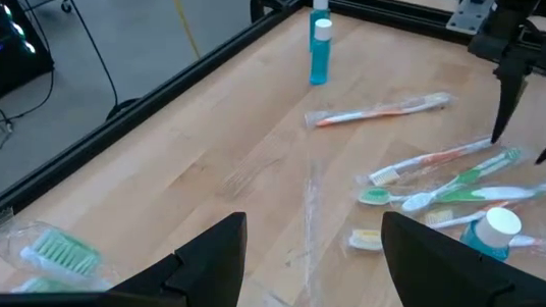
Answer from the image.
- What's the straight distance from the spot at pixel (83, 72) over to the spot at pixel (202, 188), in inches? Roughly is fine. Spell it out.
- ninety-one inches
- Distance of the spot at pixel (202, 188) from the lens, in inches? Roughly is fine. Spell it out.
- fifteen inches
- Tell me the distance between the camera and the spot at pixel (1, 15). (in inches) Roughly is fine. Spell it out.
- eighty inches
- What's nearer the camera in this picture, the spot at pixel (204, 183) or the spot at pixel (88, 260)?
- the spot at pixel (88, 260)
